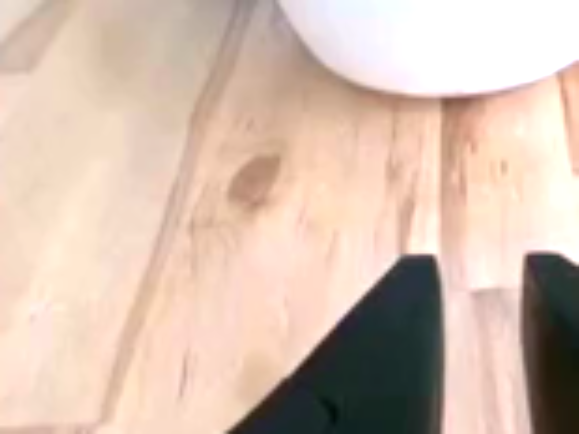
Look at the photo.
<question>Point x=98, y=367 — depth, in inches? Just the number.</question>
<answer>11.3</answer>
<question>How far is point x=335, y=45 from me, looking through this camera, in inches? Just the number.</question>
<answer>13.3</answer>
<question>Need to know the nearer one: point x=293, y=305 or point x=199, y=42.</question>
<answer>point x=293, y=305</answer>
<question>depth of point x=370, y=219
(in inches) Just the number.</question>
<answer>12.3</answer>
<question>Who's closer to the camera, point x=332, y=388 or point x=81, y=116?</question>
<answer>point x=332, y=388</answer>
